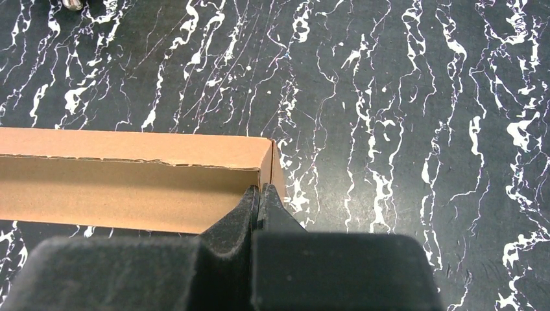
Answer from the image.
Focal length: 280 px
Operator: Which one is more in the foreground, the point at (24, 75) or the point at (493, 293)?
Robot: The point at (493, 293), by the look of it.
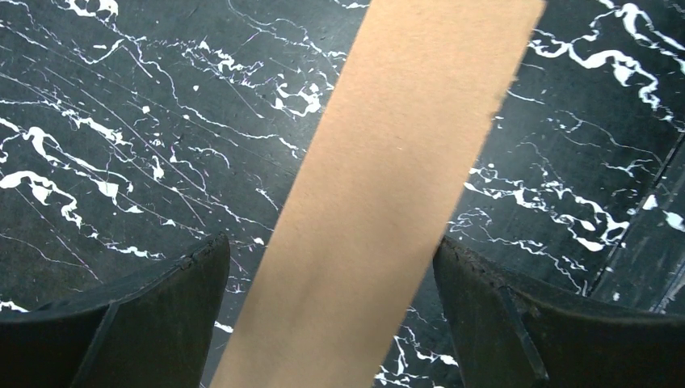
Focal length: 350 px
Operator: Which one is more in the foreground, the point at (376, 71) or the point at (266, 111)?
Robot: The point at (376, 71), by the look of it.
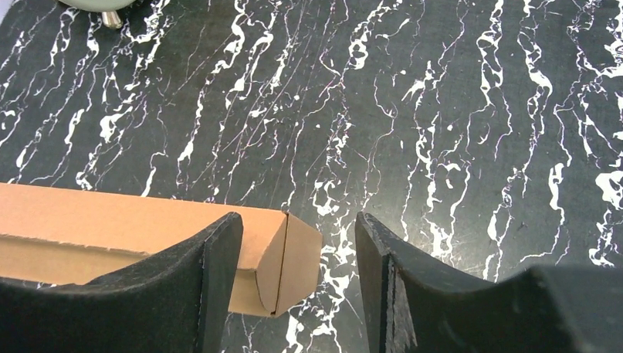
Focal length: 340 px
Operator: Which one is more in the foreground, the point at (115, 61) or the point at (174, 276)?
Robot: The point at (174, 276), by the look of it.
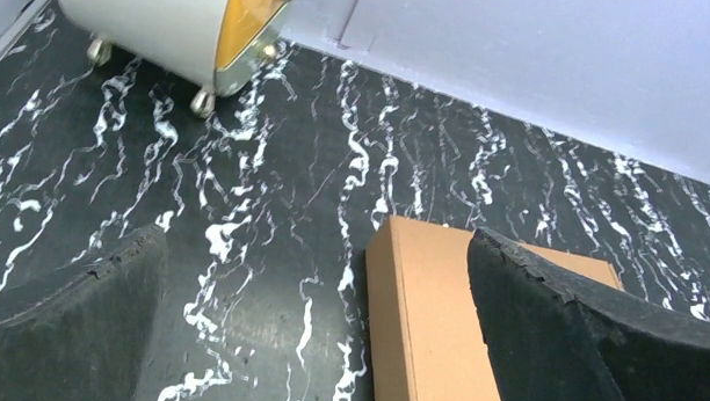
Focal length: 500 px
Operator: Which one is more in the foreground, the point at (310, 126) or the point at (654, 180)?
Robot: The point at (310, 126), by the look of it.
